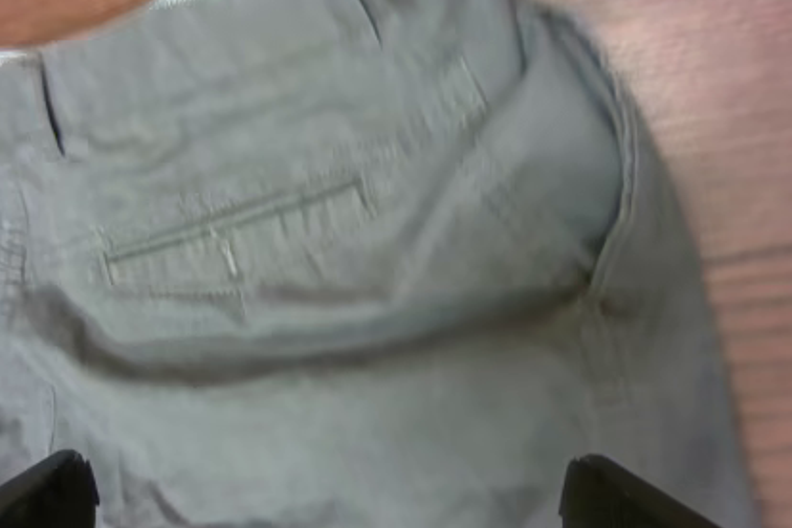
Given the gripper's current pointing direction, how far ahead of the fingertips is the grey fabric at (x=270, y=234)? 0.186 m
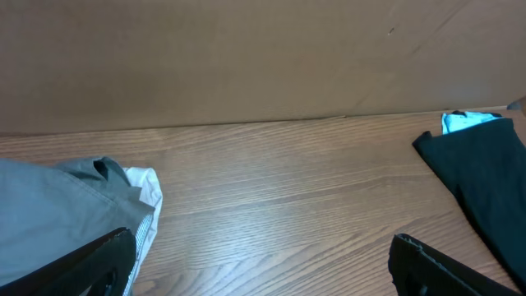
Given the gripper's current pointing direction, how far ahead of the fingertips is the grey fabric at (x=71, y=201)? 0.188 m
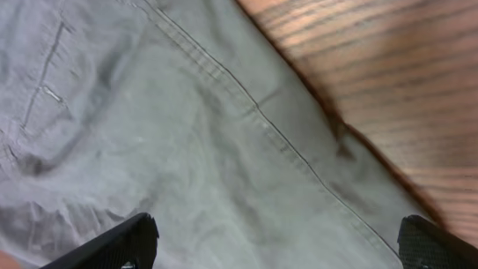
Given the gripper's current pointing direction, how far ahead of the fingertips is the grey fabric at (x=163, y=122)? 0.141 m
